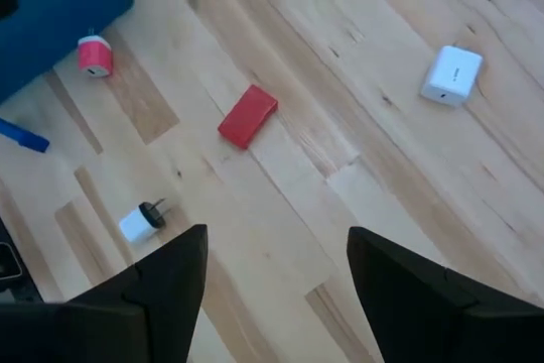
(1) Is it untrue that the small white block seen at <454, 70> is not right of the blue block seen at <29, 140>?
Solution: Yes.
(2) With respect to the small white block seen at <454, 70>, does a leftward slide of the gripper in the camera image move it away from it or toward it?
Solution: Away from it.
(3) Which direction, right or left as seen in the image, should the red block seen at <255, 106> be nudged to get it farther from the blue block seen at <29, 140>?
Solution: Right.
